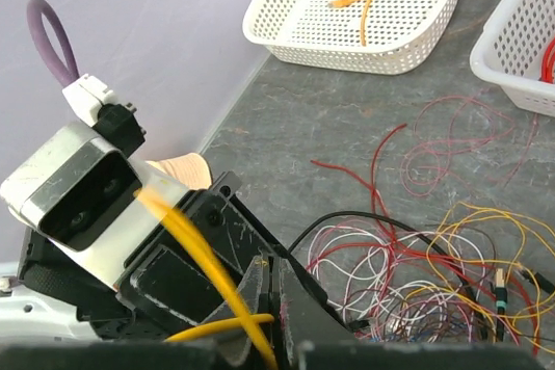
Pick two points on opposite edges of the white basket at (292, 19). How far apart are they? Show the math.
Real span ≈ 34.7 cm
Edges: (244, 17), (450, 17)
Span in the image = 450 − 244 = 206 px
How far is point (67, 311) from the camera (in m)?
0.284
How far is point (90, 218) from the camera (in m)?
0.168
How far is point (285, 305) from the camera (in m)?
0.097
